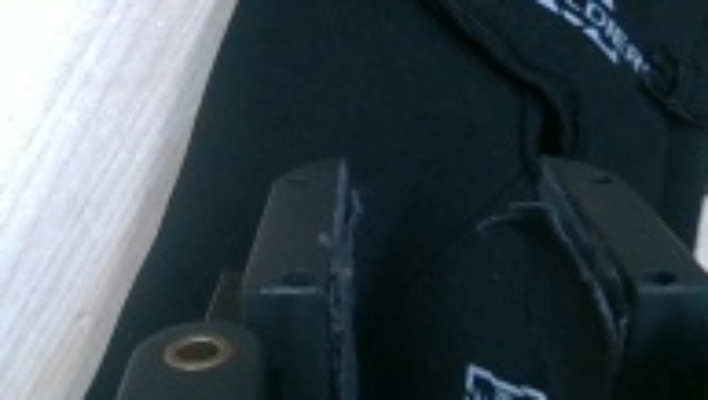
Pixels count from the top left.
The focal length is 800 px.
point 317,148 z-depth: 15 centimeters
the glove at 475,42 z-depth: 16 centimeters
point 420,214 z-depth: 15 centimeters
